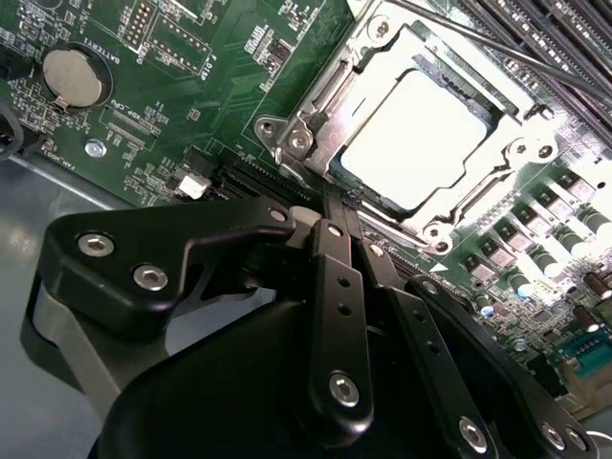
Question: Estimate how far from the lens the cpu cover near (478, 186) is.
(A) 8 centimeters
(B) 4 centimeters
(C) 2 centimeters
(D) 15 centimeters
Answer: (D) 15 centimeters

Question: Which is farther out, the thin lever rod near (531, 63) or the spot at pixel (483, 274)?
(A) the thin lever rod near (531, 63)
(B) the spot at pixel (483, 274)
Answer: (B) the spot at pixel (483, 274)

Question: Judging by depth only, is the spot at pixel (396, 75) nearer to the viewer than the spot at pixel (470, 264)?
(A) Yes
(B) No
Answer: (A) Yes

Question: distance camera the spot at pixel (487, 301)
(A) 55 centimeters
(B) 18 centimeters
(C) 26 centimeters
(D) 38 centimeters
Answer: (B) 18 centimeters

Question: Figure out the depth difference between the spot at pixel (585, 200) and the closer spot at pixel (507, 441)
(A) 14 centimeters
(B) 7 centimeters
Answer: (B) 7 centimeters

